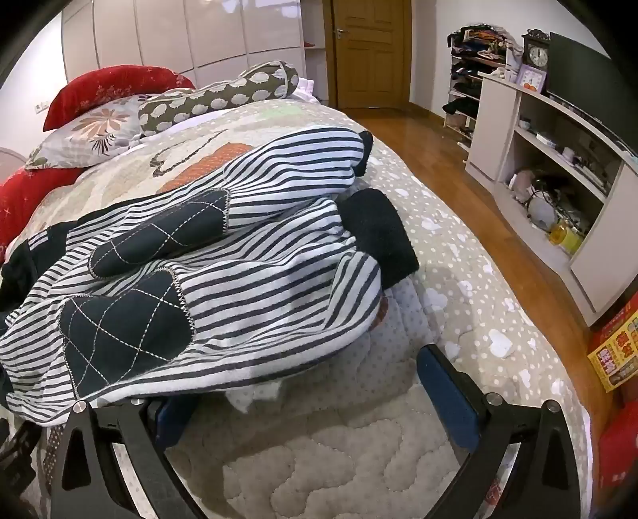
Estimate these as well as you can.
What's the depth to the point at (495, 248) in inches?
34.3in
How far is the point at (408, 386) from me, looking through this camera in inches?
3.7in
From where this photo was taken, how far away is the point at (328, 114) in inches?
14.0in
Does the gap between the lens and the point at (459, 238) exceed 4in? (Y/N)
Y
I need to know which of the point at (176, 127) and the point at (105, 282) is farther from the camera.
The point at (176, 127)
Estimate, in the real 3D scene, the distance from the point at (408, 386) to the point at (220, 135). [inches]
14.1in
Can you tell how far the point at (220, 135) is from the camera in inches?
11.3in
